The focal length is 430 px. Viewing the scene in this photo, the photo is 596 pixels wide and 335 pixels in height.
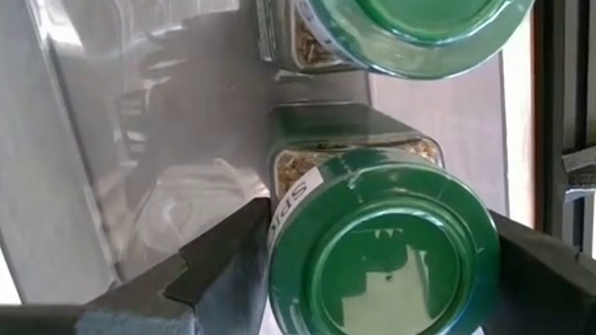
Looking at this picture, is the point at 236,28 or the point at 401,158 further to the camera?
the point at 236,28

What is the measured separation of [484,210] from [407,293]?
0.071 feet

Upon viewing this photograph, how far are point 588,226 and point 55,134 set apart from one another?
0.250 m

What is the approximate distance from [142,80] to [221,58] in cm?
3.2

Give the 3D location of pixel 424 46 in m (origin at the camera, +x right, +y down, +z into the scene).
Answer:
(0.021, -0.021, 0.070)

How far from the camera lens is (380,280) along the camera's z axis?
80 millimetres

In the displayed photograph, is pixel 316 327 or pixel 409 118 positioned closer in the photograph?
pixel 316 327

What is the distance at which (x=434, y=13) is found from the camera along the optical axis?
0.068 m

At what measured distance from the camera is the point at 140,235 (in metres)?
0.185

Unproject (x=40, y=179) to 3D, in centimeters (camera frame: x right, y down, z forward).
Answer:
(-10.0, 0.4, 17.2)

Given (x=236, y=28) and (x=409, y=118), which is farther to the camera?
(x=409, y=118)

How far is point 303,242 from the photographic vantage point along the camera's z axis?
78 mm

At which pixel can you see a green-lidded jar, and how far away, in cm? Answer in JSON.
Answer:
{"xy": [379, 273], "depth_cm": 8.0}

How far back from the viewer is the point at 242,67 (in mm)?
174

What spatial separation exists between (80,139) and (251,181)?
0.227 feet

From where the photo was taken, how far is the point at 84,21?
160 millimetres

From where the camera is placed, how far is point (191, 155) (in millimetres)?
180

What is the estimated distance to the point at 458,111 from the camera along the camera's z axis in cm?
19.7
